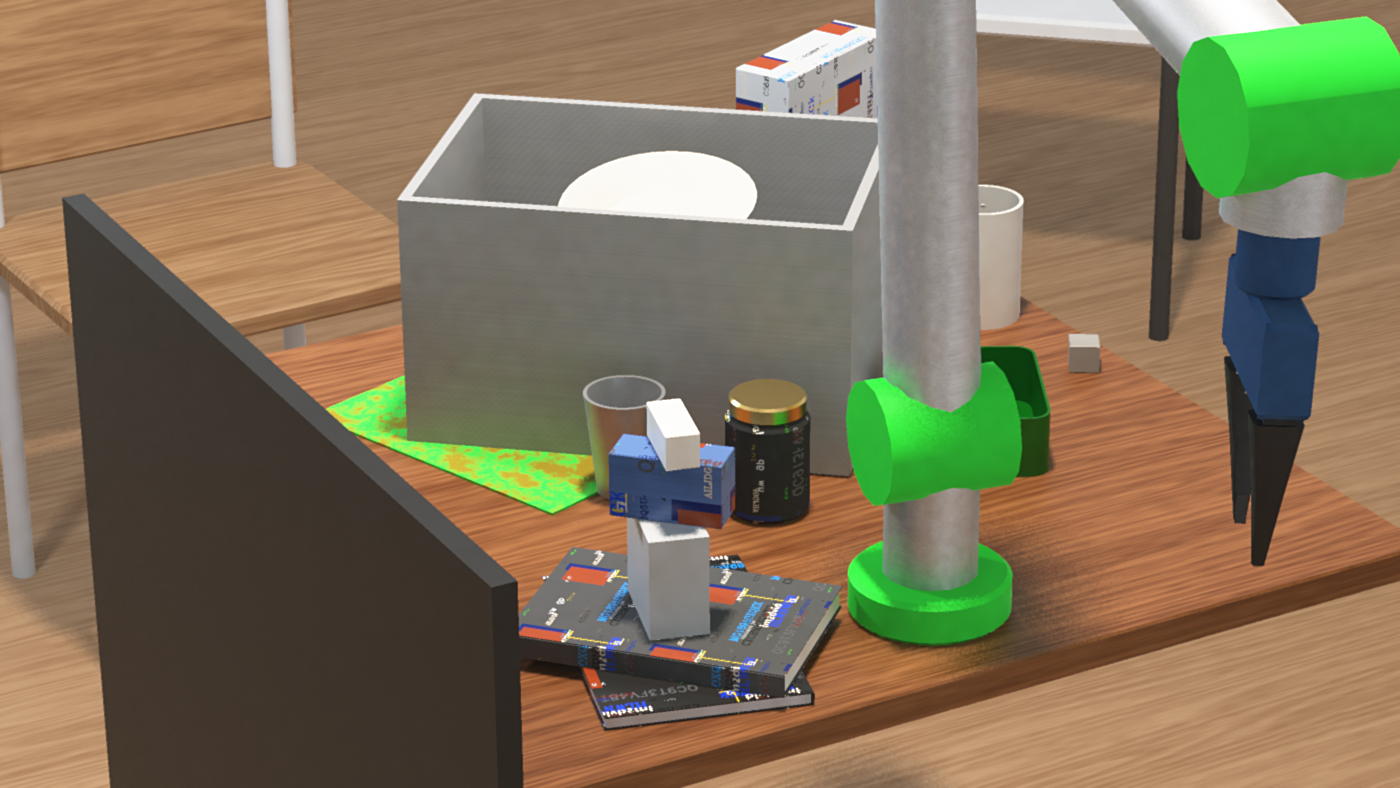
Input: Distance of the cube seen at <1083, 353> from the lens? (in m)
Output: roughly 3.33 metres
Input: What's the distance to the box seen at <673, 434> from the camera position? (in m)
Output: roughly 2.77 metres
Input: Order point <607, 356> and point <1087, 753> by distance to the camera: which is closest?
Output: point <607, 356>
Input: Which is farther away in this picture, point <1339, 161> or point <615, 495>?
Output: point <615, 495>
